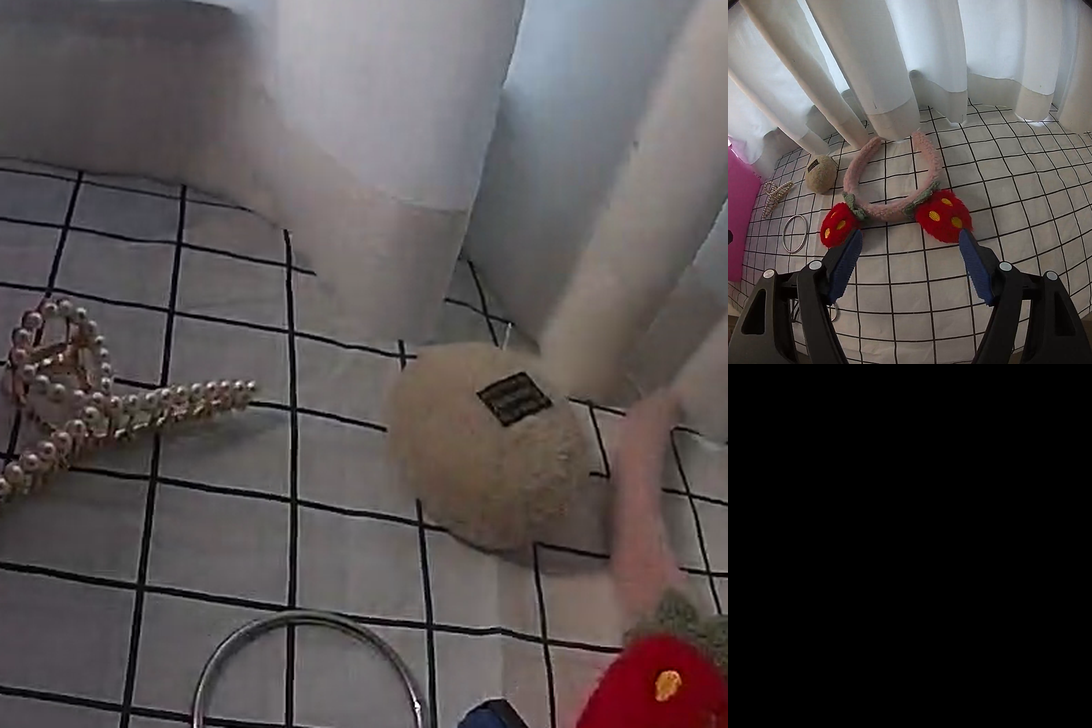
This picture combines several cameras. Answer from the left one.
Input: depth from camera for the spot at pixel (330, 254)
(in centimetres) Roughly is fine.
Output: 34
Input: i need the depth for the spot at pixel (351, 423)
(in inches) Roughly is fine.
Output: 12
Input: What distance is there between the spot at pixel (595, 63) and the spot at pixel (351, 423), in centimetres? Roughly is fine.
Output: 17
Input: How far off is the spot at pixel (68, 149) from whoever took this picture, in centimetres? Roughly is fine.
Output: 35
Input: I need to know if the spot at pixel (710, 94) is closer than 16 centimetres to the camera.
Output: Nope
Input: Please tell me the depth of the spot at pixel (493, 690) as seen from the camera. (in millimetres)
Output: 257
